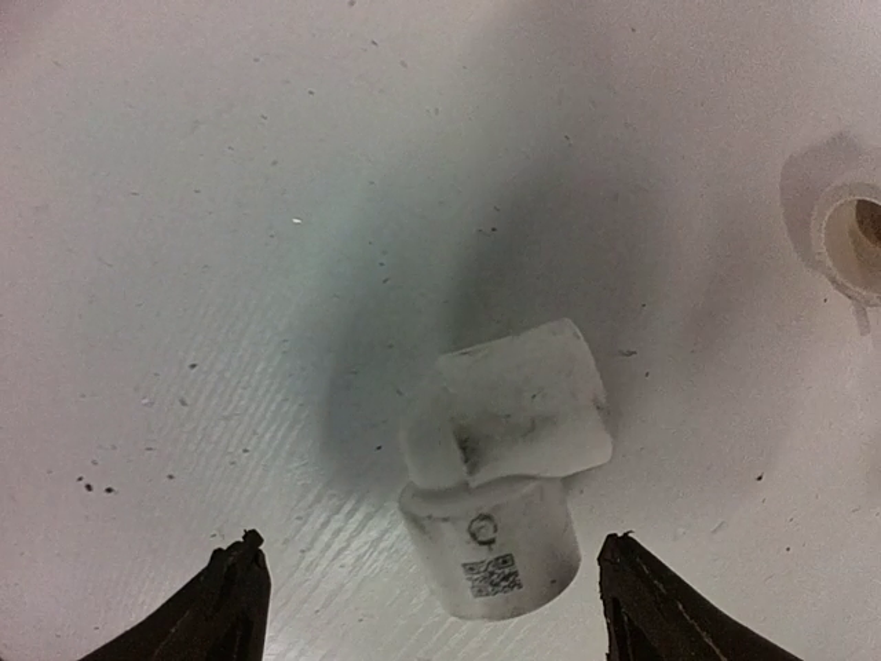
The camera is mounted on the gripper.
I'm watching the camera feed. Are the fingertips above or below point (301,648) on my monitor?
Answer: Above
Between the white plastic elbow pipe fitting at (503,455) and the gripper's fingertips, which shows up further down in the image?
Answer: The gripper's fingertips
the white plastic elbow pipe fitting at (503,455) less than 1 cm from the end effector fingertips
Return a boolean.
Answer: False
